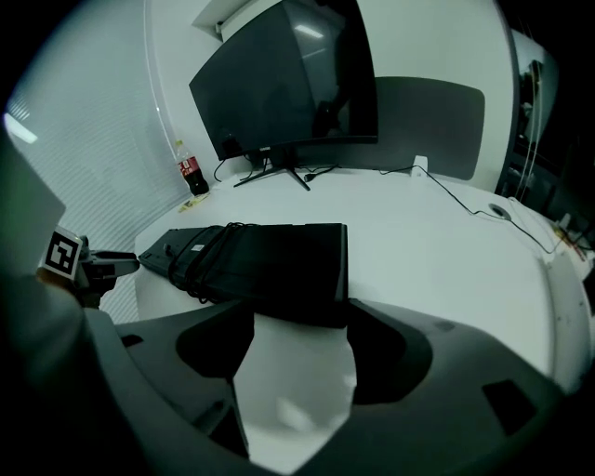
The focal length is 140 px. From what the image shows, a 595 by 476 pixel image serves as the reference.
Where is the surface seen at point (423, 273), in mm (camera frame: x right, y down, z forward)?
(143, 46, 128)

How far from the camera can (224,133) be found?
41.7 cm

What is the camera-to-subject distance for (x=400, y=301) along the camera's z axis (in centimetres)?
11.5

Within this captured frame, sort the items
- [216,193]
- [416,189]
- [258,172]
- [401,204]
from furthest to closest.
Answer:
[258,172] > [216,193] > [416,189] > [401,204]

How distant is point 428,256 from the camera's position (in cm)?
14.1

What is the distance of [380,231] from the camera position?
18.9cm

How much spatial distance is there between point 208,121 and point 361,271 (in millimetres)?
690

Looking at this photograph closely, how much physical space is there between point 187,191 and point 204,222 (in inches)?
19.63

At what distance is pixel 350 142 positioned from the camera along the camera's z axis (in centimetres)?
26.1

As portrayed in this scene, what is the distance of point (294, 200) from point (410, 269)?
0.829ft

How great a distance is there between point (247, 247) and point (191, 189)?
23.77 inches

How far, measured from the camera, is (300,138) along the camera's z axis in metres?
0.31

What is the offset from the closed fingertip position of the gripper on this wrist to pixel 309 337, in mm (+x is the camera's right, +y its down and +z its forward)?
(17, 43, 8)

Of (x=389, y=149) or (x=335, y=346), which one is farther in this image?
(x=389, y=149)

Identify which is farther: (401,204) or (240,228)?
(401,204)

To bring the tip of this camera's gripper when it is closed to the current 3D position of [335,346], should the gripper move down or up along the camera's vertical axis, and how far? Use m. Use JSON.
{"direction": "down", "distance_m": 0.047}

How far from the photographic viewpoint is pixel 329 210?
0.25m

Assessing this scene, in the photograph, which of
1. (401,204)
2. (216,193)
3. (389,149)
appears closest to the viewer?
(401,204)

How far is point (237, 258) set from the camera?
0.13m

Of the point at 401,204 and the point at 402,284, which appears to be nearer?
the point at 402,284

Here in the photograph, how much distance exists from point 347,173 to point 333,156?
8.2 cm

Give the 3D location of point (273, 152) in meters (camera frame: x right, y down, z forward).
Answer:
(-0.096, -0.315, 0.493)

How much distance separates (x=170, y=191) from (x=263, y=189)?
553 mm

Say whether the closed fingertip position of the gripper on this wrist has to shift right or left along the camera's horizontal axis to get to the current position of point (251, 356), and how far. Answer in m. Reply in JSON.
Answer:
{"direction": "left", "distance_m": 0.039}

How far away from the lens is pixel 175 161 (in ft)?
1.71

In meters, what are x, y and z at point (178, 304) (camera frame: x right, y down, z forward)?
(-0.177, 0.103, 0.156)

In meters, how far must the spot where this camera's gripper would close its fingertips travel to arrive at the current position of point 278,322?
0.05
